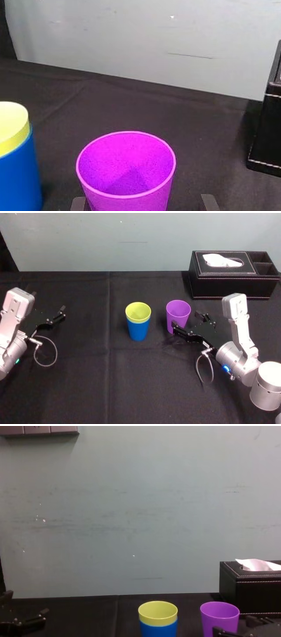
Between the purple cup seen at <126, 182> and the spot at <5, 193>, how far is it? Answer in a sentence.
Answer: The real-world distance between the spot at <5, 193> and the purple cup seen at <126, 182> is approximately 9.2cm.
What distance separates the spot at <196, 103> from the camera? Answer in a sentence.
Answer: In camera coordinates, the spot at <196, 103> has a depth of 39.9cm.
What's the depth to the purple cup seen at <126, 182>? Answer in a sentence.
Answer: The range from the camera to the purple cup seen at <126, 182> is 22.1cm.
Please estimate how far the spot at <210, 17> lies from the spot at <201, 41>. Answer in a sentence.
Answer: As the crow flies, the spot at <210, 17> to the spot at <201, 41> is 5.7cm.
